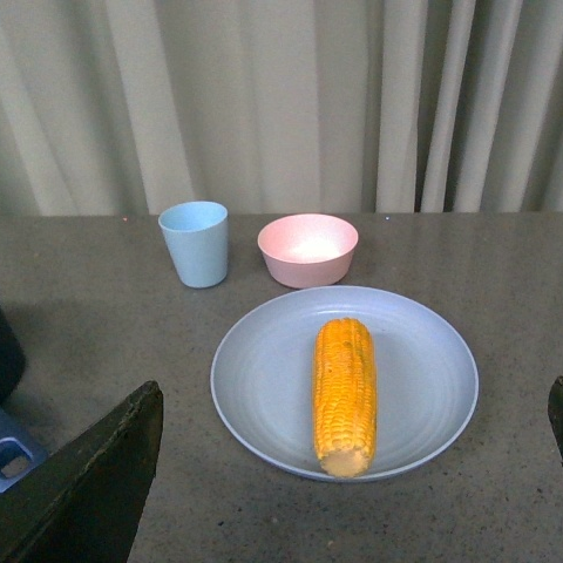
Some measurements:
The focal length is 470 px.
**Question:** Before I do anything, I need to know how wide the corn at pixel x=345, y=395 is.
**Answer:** 4.6 cm

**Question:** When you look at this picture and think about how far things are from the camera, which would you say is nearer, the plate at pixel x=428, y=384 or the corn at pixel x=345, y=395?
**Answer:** the corn

